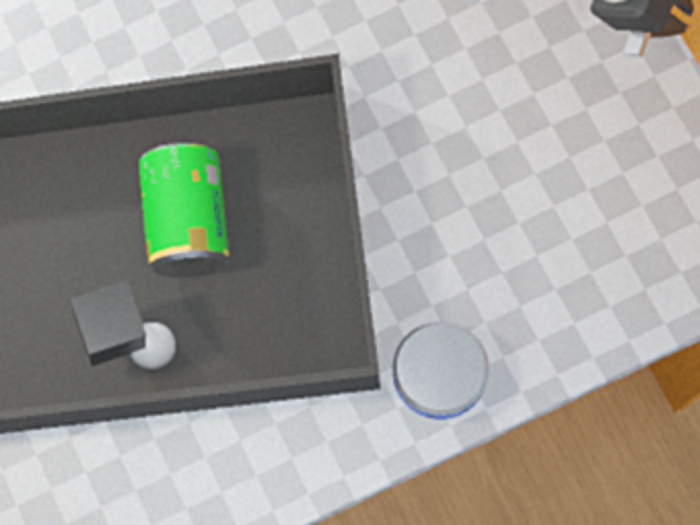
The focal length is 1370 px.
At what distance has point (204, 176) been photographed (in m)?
1.240

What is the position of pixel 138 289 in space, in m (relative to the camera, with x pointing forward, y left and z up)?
(1.280, 0.199, -0.025)

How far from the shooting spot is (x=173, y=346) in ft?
4.062

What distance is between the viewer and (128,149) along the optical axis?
1.317m

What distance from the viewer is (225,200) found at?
1.300 m

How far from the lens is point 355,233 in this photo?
121.3 cm

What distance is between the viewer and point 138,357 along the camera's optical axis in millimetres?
1226

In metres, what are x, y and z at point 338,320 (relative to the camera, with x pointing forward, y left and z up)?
(1.266, 0.011, -0.053)

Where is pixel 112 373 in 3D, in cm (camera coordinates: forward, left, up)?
(125.9, 22.1, -10.3)

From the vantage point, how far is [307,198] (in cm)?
129.8

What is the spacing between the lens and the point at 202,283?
4.198 feet

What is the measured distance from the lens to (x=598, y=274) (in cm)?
127.3
